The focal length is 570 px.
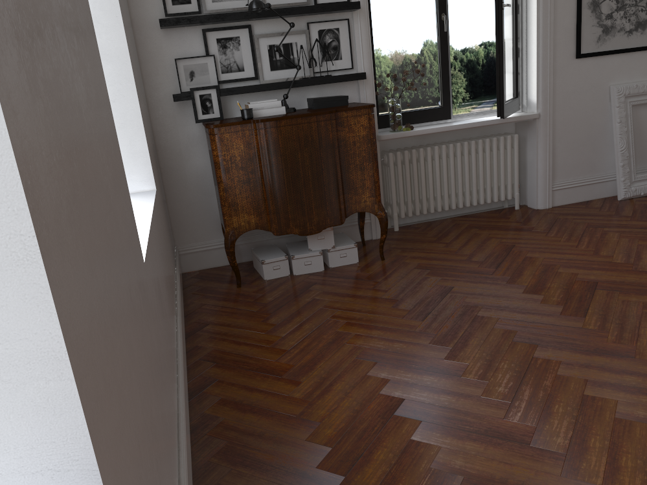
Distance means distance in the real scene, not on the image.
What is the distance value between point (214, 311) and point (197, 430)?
1.42m

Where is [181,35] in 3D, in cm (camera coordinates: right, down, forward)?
(-107, -156, 435)

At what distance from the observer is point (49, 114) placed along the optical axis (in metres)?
0.97

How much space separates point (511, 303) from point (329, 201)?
4.88ft

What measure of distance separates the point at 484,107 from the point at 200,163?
552 centimetres

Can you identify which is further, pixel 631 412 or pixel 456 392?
pixel 456 392

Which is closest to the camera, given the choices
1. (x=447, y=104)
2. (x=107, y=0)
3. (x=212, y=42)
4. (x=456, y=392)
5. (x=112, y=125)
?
(x=112, y=125)

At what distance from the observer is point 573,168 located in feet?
18.0

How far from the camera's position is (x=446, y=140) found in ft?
18.1

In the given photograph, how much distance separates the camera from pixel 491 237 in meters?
4.81

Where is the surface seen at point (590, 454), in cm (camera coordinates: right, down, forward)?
(99, 79, 212)

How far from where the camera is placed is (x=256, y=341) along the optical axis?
337cm

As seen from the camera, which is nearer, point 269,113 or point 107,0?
point 107,0

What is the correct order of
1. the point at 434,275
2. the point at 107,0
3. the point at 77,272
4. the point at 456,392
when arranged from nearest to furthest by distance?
the point at 77,272, the point at 456,392, the point at 107,0, the point at 434,275

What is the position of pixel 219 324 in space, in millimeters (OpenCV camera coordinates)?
(-670, 524, 3680)

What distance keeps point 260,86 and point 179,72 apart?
0.61m

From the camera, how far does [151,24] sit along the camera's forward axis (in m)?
4.29

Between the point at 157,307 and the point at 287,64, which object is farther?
the point at 287,64

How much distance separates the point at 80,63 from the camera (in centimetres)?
142

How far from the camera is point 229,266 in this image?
190 inches

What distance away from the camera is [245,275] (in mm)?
4556

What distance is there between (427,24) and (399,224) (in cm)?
181

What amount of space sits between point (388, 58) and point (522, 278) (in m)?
2.35
